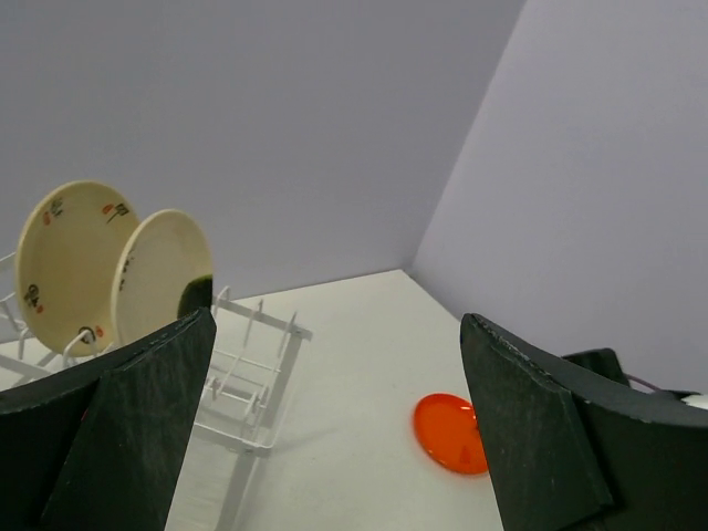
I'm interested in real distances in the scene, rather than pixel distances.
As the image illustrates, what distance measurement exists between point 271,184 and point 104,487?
683mm

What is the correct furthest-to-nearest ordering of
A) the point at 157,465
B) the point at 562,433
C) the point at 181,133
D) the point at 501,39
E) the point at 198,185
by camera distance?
the point at 501,39
the point at 198,185
the point at 181,133
the point at 157,465
the point at 562,433

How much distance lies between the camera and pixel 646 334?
764 millimetres

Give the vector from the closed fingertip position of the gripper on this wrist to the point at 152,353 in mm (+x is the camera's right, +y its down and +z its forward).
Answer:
(-43, 3, -43)

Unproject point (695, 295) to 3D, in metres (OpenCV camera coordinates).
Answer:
(0.563, 0.045, 0.702)

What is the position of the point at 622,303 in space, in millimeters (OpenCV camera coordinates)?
(495, 65, 787)

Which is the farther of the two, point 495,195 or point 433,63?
point 495,195

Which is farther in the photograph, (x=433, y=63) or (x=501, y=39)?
(x=501, y=39)

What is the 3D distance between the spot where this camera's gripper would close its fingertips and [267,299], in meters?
0.746

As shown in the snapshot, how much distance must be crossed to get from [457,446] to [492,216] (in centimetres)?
50.7

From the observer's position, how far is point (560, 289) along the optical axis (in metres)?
0.873

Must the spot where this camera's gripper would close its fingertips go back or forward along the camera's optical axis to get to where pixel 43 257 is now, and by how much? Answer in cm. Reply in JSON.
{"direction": "forward", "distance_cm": 19.1}

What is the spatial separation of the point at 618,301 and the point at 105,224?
828 mm

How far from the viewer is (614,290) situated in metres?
0.794

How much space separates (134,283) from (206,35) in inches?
14.18

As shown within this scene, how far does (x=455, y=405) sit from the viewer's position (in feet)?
2.524

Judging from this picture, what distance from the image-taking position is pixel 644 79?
714 mm

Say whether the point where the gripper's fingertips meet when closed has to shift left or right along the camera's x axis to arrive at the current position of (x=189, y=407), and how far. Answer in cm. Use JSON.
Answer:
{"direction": "left", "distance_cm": 4.3}

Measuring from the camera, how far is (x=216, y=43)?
55.0cm

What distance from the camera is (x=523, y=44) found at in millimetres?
860

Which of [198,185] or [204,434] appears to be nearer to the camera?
[204,434]

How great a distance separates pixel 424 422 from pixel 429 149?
1.817 ft

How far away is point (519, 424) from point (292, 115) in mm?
657

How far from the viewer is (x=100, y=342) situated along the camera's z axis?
394mm

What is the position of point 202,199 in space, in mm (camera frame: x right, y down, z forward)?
(-234, -107, 676)

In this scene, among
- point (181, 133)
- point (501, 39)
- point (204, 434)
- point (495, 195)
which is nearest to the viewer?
point (204, 434)

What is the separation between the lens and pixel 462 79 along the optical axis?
0.859 meters
